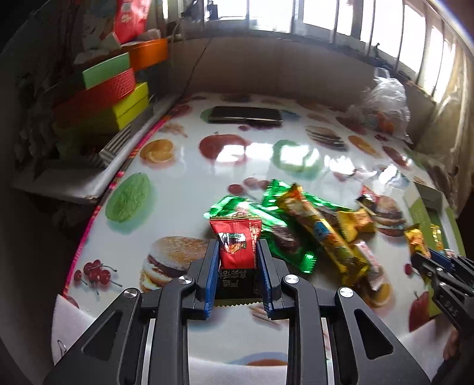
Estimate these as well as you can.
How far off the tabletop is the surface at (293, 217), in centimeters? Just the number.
2.3
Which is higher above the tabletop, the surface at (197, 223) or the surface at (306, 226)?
surface at (306, 226)
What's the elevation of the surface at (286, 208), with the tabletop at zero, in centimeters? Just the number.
2.4
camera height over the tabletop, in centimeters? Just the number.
18.5
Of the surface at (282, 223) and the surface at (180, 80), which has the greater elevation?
surface at (180, 80)
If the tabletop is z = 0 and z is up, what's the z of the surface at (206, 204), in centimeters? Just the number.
0.0
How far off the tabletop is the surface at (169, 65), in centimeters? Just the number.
10.6
